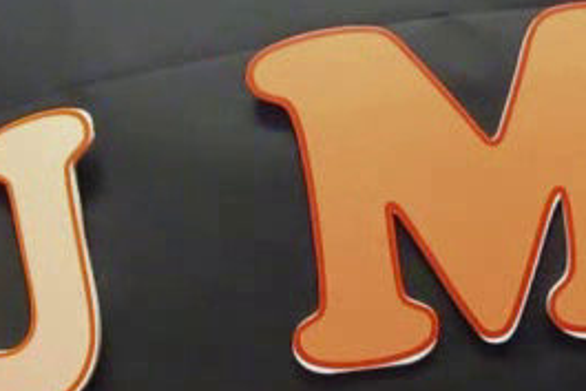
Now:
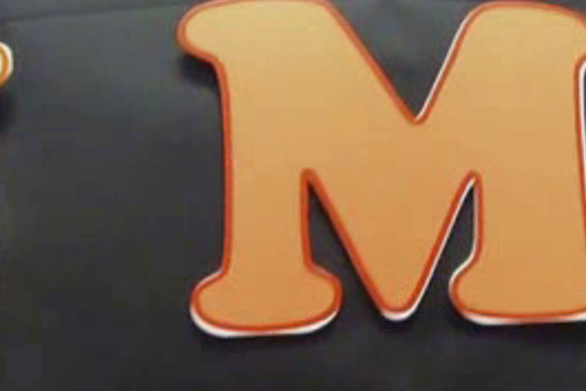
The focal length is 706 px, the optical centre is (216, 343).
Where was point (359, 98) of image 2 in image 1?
[432, 124]
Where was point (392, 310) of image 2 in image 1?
[491, 334]
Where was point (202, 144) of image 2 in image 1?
[285, 188]
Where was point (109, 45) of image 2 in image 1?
[183, 97]
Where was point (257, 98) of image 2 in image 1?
[332, 136]
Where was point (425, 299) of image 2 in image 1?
[524, 319]
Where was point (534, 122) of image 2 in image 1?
out of view
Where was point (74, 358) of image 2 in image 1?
out of view
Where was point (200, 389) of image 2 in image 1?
out of view
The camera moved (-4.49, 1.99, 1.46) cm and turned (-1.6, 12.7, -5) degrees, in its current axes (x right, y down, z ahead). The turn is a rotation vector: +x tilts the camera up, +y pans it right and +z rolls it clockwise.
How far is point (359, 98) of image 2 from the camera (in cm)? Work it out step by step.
In image 1: (432, 124)
Lens distortion: too large to triangulate
Depth: about 55.8 cm
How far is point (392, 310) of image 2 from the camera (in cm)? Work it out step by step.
In image 1: (491, 334)
Lens distortion: too large to triangulate
Depth: about 59.3 cm
